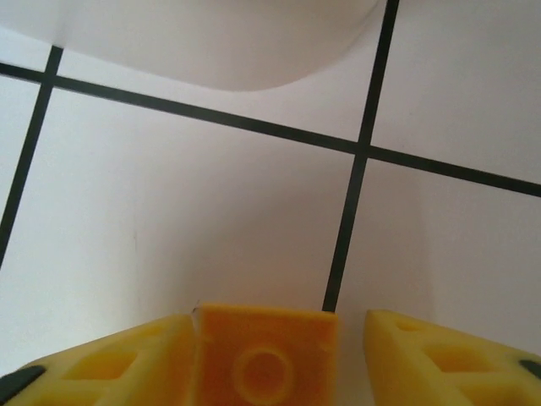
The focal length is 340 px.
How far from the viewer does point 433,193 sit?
101 mm

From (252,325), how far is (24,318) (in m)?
0.070

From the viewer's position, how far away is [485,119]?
0.337 ft

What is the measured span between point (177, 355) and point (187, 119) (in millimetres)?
66

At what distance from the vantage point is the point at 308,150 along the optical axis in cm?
10.2

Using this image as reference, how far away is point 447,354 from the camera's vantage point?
0.070 metres

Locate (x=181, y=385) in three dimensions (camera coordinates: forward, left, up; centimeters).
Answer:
(8.0, 2.2, -4.3)

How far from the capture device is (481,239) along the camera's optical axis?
100mm

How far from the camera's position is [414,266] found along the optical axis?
100 millimetres

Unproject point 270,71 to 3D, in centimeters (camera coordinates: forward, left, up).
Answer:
(10.3, 0.0, 4.2)

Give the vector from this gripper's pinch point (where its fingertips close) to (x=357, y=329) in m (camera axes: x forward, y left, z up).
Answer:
(0.005, -0.024, -0.002)

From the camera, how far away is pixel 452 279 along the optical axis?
9.9 centimetres

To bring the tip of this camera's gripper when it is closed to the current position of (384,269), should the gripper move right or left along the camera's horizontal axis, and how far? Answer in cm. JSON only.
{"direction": "right", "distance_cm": 3.2}

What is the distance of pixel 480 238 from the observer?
0.329 ft

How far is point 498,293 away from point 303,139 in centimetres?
7.4

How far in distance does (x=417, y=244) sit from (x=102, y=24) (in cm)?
11.8

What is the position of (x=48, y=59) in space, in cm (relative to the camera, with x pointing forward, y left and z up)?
(10.3, 6.9, 4.6)

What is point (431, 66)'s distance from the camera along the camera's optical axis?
0.104 m

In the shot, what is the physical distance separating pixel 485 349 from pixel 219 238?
0.070 meters

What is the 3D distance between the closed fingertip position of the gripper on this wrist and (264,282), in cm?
1.4

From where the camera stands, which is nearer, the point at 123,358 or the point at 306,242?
the point at 123,358

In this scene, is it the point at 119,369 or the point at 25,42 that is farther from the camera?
the point at 25,42

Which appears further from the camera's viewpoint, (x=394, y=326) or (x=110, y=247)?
(x=110, y=247)
